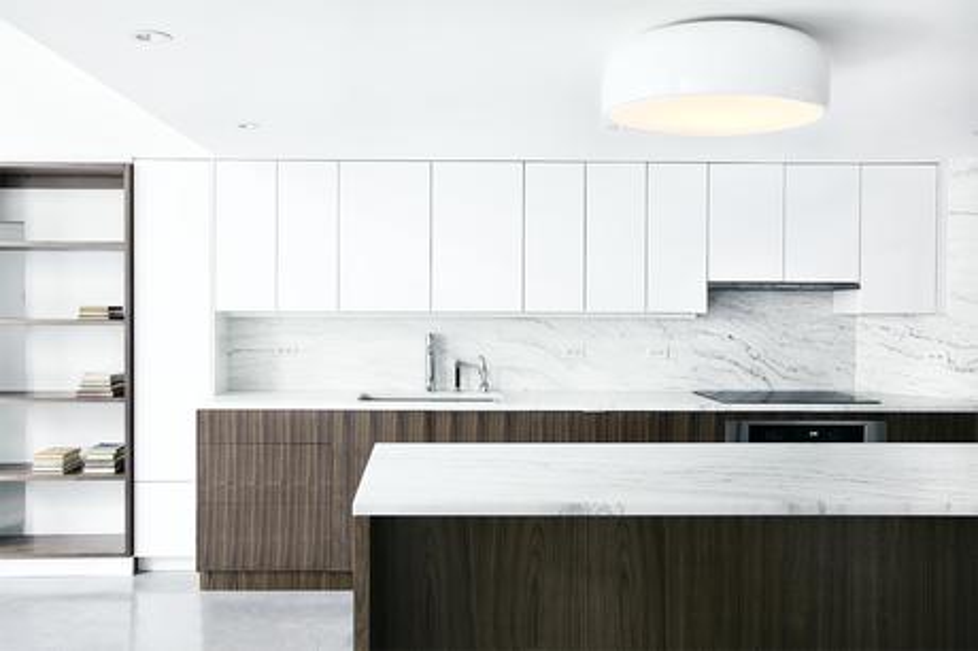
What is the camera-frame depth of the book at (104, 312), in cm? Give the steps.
Opposite edges: (77, 313), (125, 313)
Physical size across the line of sight ≈ 25.8 cm
Size in the image = 125 - 77 = 48 px
Focal length ≈ 830 px
Depth = focal length · physical size / size in the image = 830 · 25.8 / 48 = 446.1 cm
